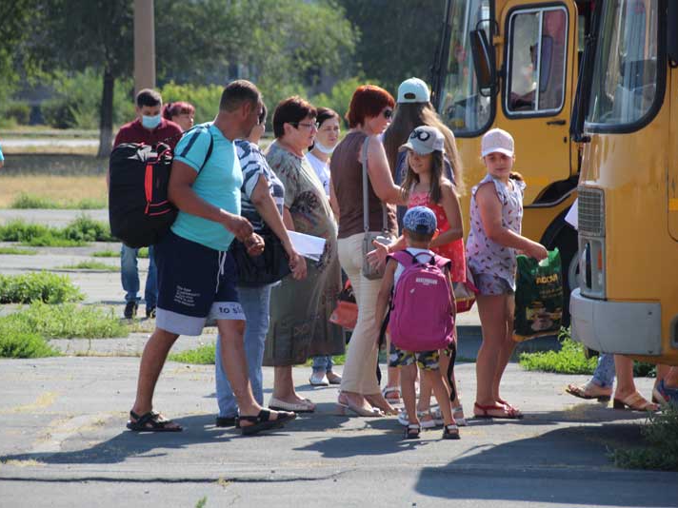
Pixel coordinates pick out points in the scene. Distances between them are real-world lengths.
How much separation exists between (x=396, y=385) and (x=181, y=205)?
11.6 feet

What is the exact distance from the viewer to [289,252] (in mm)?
15007

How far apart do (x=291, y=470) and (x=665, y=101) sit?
2.63m

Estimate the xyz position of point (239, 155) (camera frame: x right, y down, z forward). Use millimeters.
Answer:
(-561, -556, 15029)

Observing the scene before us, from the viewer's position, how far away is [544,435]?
48.2 ft

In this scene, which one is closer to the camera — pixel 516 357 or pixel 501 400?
pixel 501 400

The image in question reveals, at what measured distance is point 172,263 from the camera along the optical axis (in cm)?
1432

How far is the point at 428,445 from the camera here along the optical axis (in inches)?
550

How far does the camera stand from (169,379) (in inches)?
739

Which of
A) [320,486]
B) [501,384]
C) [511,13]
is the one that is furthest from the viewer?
[511,13]

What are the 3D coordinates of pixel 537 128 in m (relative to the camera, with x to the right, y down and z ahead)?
(1.74, -1.10, 23.38)

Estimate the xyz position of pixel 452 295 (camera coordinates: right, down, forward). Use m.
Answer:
(0.60, 0.22, 14.15)

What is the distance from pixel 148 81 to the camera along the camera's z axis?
32.6 meters

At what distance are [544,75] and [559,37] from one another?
363 mm

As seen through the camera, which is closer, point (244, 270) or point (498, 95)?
point (244, 270)

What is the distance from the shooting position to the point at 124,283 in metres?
24.7

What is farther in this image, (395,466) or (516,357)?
(516,357)

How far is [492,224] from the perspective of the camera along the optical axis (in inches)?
600

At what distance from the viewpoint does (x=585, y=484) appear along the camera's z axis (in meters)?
12.1

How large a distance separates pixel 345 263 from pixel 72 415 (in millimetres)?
1896

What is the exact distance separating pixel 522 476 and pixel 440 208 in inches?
117

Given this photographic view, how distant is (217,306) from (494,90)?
31.5 ft

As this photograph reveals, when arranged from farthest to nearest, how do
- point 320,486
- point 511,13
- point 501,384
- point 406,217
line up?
point 511,13, point 501,384, point 406,217, point 320,486
